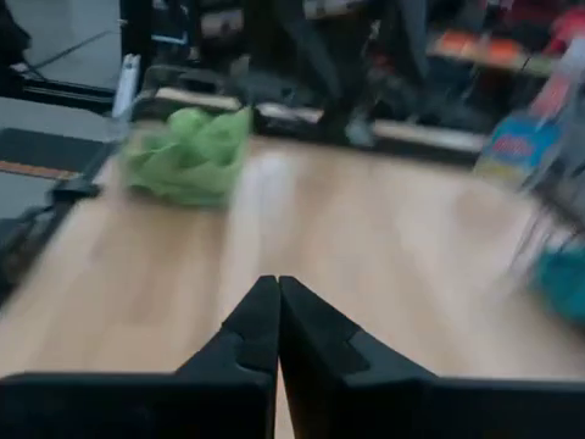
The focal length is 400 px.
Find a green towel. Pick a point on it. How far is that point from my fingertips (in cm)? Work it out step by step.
Where the fingertips would meet: at (278, 288), depth ~ 10.9 cm
Green towel: at (183, 157), depth ~ 46.6 cm
Ahead = object depth - fingertip depth = 46.6 - 10.9 = 35.7 cm
Right of the fingertips ~ -7.8 cm
Down from the fingertips ~ -9.4 cm
Total distance = sqrt(ahead**2 + right**2 + down**2) = sqrt(35.7**2 + (-7.8)**2 + (-9.4)**2) = 37.7 cm
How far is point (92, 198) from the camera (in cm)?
49.0
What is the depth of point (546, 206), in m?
0.650
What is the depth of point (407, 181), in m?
0.661
